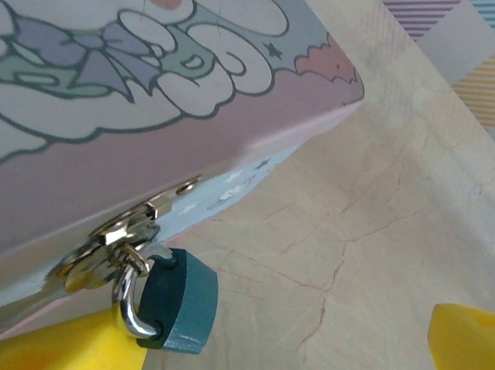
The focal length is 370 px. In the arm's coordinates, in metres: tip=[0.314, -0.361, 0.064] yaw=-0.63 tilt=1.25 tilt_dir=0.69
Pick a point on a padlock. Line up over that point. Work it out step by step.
Padlock: pixel (179, 299)
Going straight down, the gripper lands at: (209, 363)
Gap right in the picture ~ -0.028 m
Gap up in the picture ~ 0.001 m
Picture right, in the arm's axes = (cos(yaw), sin(yaw)) = (cos(-0.63), sin(-0.63)) = (0.808, -0.589)
Picture up, in the arm's axes = (-sin(yaw), cos(yaw)) = (0.589, 0.808)
Move = gap right * picture right + gap up * picture up = -0.028 * (0.808, -0.589) + 0.001 * (0.589, 0.808) = (-0.022, 0.017) m
Goal = tip + move = (0.314, -0.361) + (-0.022, 0.017) = (0.292, -0.344) m
Distance to move = sqrt((-0.022)**2 + 0.017**2) = 0.028 m
Already lined up (within 0.02 m)? 0.028 >= 0.02, so no
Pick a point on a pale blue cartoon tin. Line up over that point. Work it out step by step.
Pale blue cartoon tin: pixel (132, 103)
Going straight down, the gripper lands at: (209, 363)
Gap right in the picture ~ -0.054 m
Gap up in the picture ~ 0.014 m
Picture right, in the arm's axes = (cos(yaw), sin(yaw)) = (cos(-0.63), sin(-0.63)) = (0.808, -0.589)
Picture up, in the arm's axes = (-sin(yaw), cos(yaw)) = (0.589, 0.808)
Move = gap right * picture right + gap up * picture up = -0.054 * (0.808, -0.589) + 0.014 * (0.589, 0.808) = (-0.035, 0.043) m
Goal = tip + move = (0.314, -0.361) + (-0.035, 0.043) = (0.279, -0.318) m
Distance to move = sqrt((-0.035)**2 + 0.043**2) = 0.055 m
Already lined up (within 0.02 m)? 0.055 >= 0.02, so no
